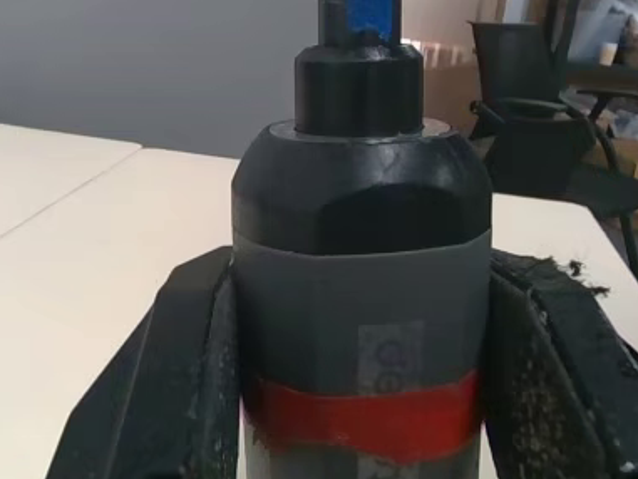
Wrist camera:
Question: which one closer to camera, the spot at pixel (332, 275) or the spot at pixel (92, 163)? Answer in JSON.
Answer: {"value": "spot at pixel (332, 275)"}

Question: Using depth, how far is the spot at pixel (92, 163) from the spot at pixel (447, 188)? In mm, please. Answer in JSON.
Answer: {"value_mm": 527}

Question: Between the spot at pixel (287, 461) and the spot at pixel (92, 451), what's closest to the camera? Answer in JSON.
Answer: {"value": "spot at pixel (92, 451)"}

Question: Checking: how far is the spot at pixel (357, 113) from my camera right now? In mm, please. Answer in JSON.
Answer: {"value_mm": 77}

Question: In the actual world, the spot at pixel (332, 275) is how far from the spot at pixel (92, 451)? In mm, please. Answer in JSON.
Answer: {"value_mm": 30}

